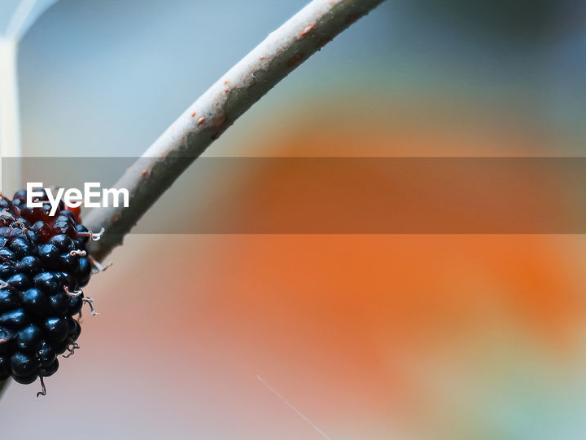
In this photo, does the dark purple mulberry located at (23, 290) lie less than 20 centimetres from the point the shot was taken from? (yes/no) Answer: yes
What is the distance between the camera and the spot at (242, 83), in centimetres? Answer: about 9.9 centimetres
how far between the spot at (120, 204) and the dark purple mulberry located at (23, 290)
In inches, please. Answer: about 0.5 inches
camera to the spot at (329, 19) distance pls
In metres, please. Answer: about 0.097 metres
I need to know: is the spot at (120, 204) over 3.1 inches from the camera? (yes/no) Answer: yes
